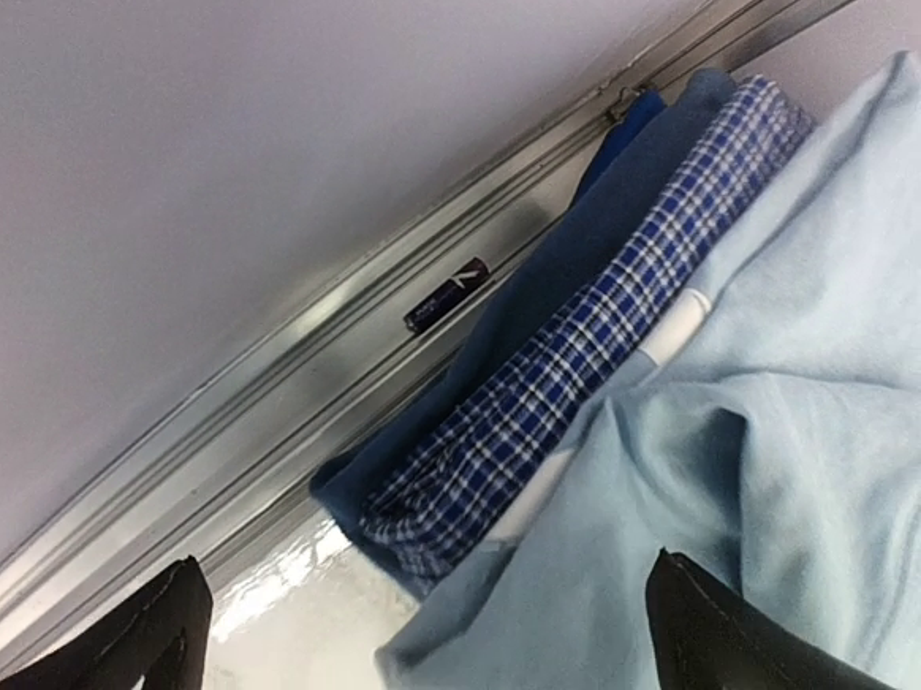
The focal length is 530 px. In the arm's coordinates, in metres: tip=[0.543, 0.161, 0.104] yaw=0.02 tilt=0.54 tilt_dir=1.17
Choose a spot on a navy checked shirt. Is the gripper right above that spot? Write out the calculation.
Navy checked shirt: at (454, 485)
Going straight down, the gripper lands at: (406, 557)
Offset right in the image ≈ 0.010 m
Offset up in the image ≈ 0.018 m
Image right, in the arm's axes = (cos(yaw), sin(yaw)) = (cos(0.02), sin(0.02)) = (1.000, 0.020)
Image up, in the arm's axes = (-sin(yaw), cos(yaw)) = (-0.020, 1.000)
Move = offset right * image right + offset up * image up = 0.010 * (1.000, 0.020) + 0.018 * (-0.020, 1.000) = (0.010, 0.018) m
Target = tip + move = (0.543, 0.161) + (0.010, 0.018) = (0.553, 0.179) m
Distance to move = sqrt(0.010^2 + 0.018^2) = 0.021 m
Lined up (within 0.02 m)? 0.021 >= 0.02, so no
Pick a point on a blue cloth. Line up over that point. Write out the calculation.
Blue cloth: at (592, 231)
Going straight down, the gripper lands at: (406, 557)
Offset right in the image ≈ 0.058 m
Offset up in the image ≈ 0.080 m
Image right, in the arm's axes = (cos(yaw), sin(yaw)) = (cos(0.02), sin(0.02)) = (1.000, 0.020)
Image up, in the arm's axes = (-sin(yaw), cos(yaw)) = (-0.020, 1.000)
Move = offset right * image right + offset up * image up = 0.058 * (1.000, 0.020) + 0.080 * (-0.020, 1.000) = (0.056, 0.081) m
Target = tip + move = (0.543, 0.161) + (0.056, 0.081) = (0.599, 0.242) m
Distance to move = sqrt(0.056^2 + 0.081^2) = 0.098 m
Already lined up (within 0.02 m)? 0.098 >= 0.02, so no
